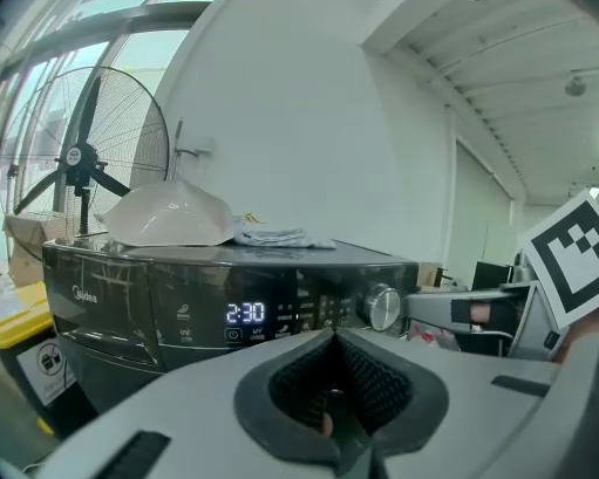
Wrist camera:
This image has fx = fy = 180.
(1) How far from the display at (246, 312) is pixel (314, 224)? No need to be exact. Tell me briefly.
Solution: Around 84 cm, point to point.
(2) Could you estimate how far pixel (314, 224) is from the camera? No need to be exact. Tell me briefly.
Solution: I'd say 99 cm.
(3) Camera distance of pixel (451, 260)? No need to be exact. Tell me briefly.
Solution: 168 cm.
(4) Work out how far pixel (440, 204) is from the camera's viewpoint. No need to be exact. Tell me briefly.
Solution: About 130 cm.
